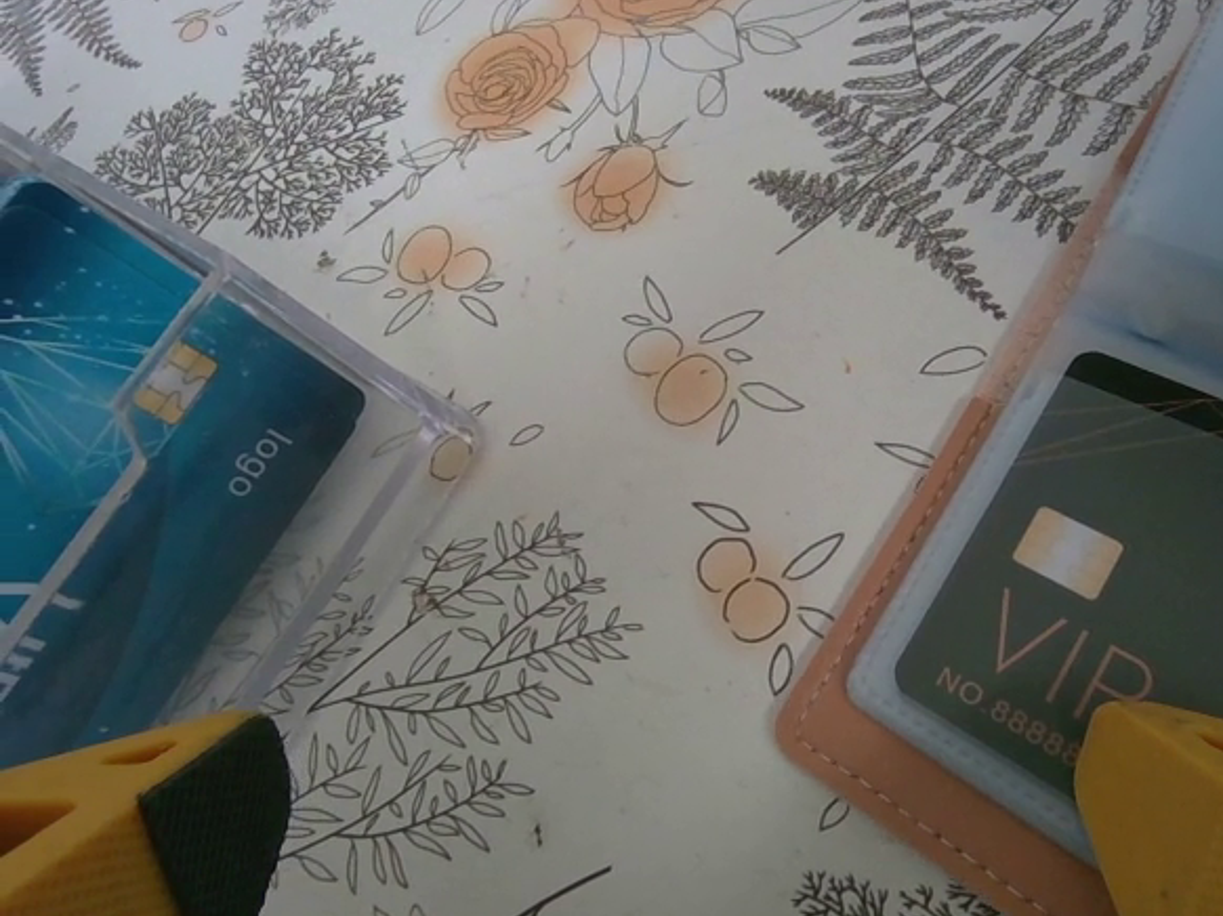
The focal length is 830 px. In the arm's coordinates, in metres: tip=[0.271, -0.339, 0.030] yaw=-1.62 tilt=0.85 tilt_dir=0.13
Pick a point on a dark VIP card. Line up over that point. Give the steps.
Dark VIP card: at (1156, 551)
Spot straight below the gripper: (716, 755)
Offset right in the picture ≈ 0.058 m
Offset up in the picture ≈ 0.022 m
Picture right, in the arm's axes = (cos(yaw), sin(yaw)) = (cos(-1.62), sin(-1.62)) = (-0.049, -0.999)
Picture up, in the arm's axes = (-sin(yaw), cos(yaw)) = (0.999, -0.049)
Move = offset right · picture right + offset up · picture up = 0.058 · (-0.049, -0.999) + 0.022 · (0.999, -0.049) = (0.019, -0.059) m
Target = tip + move = (0.271, -0.339) + (0.019, -0.059) = (0.290, -0.398) m
Distance to move = √(0.019² + (-0.059)²) = 0.062 m
Lined up before the move (within 0.02 m)? 0.062 ≥ 0.02, so no
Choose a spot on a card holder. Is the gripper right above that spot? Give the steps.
Card holder: at (1089, 303)
Spot straight below the gripper: (716, 755)
Offset right in the picture ≈ 0.059 m
Offset up in the picture ≈ 0.060 m
Picture right, in the arm's axes = (cos(yaw), sin(yaw)) = (cos(-1.62), sin(-1.62)) = (-0.049, -0.999)
Picture up, in the arm's axes = (-sin(yaw), cos(yaw)) = (0.999, -0.049)
Move = offset right · picture right + offset up · picture up = 0.059 · (-0.049, -0.999) + 0.060 · (0.999, -0.049) = (0.057, -0.062) m
Target = tip + move = (0.271, -0.339) + (0.057, -0.062) = (0.328, -0.401) m
Distance to move = √(0.057² + (-0.062)²) = 0.084 m
Lined up (within 0.02 m)? 0.084 ≥ 0.02, so no
